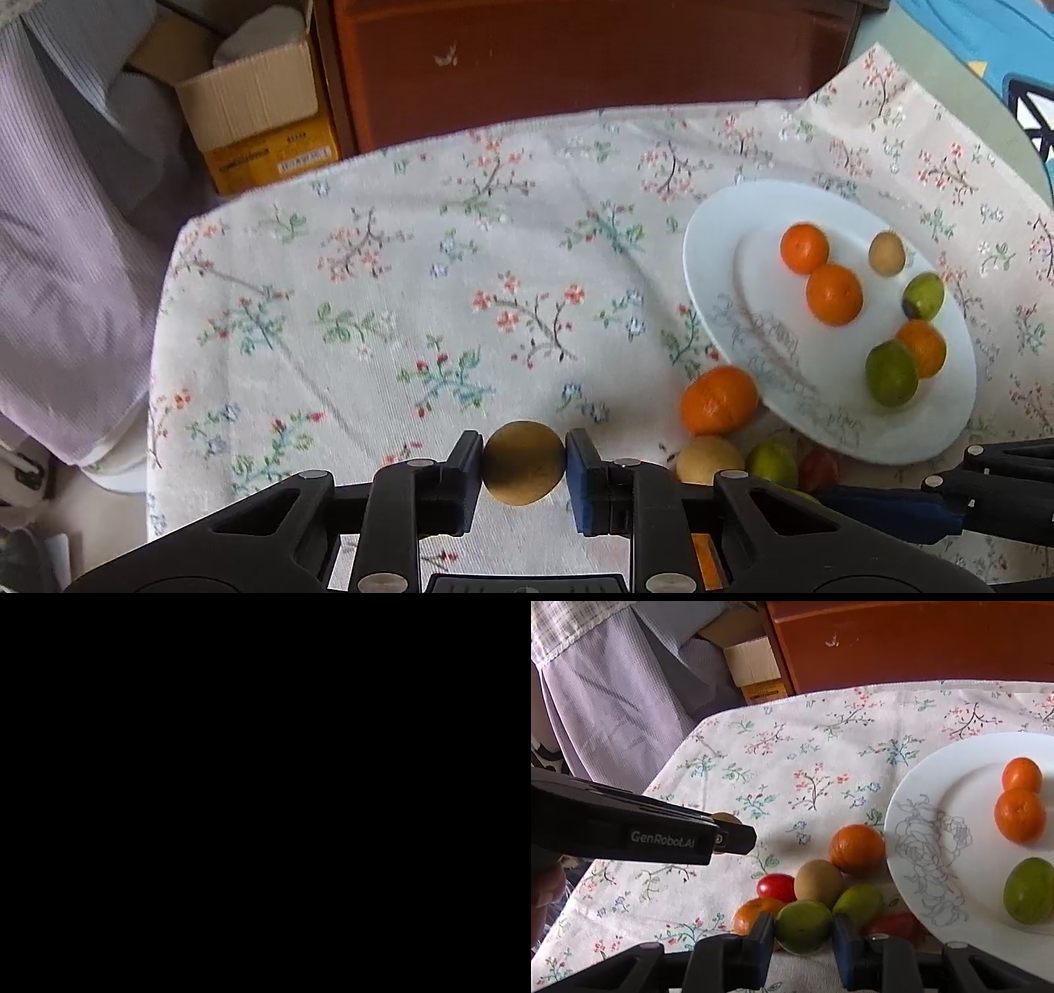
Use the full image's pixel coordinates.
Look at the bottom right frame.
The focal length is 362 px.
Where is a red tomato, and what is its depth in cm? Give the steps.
Pixel: (776, 887)
Edges: (756, 888), (793, 888)
Apparent span = 793 − 756 = 37 px
Actual span ≈ 2.3 cm
Distance = focal length × actual span ÷ apparent span = 362 × 2.3 ÷ 37 = 22.5 cm
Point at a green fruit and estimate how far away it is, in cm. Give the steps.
Pixel: (801, 921)
Edges: (803, 900), (803, 954)
Apparent span = 954 − 900 = 54 px
Actual span ≈ 2.1 cm
Distance = focal length × actual span ÷ apparent span = 362 × 2.1 ÷ 54 = 14.1 cm
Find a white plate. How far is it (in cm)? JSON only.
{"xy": [928, 781], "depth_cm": 24.5}
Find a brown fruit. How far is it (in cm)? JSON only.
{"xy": [819, 883], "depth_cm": 20.0}
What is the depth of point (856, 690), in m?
0.378
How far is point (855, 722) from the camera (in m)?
0.350
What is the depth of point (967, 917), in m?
0.168
